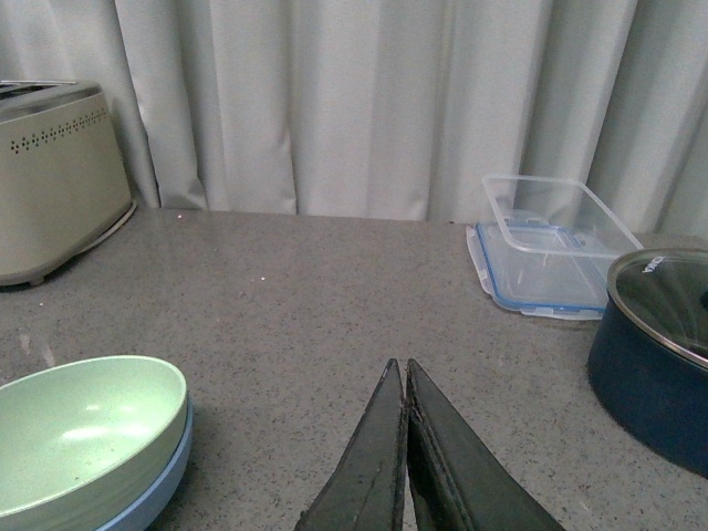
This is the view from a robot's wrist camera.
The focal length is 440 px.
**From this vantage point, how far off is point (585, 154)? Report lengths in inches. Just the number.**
22.8

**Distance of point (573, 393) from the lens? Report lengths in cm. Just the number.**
35.8

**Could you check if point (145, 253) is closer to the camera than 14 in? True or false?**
False

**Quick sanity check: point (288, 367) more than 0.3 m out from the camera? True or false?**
True

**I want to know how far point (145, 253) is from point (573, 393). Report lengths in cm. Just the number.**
50.5

